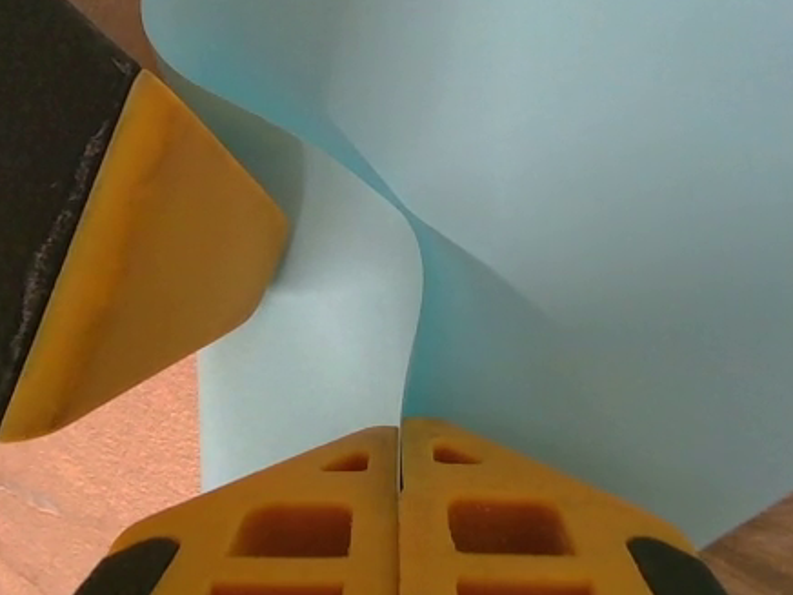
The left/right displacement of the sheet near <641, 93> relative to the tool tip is 26 millimetres right.
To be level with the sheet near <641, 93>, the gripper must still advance 6 millimetres.
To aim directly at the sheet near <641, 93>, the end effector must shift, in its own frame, up.
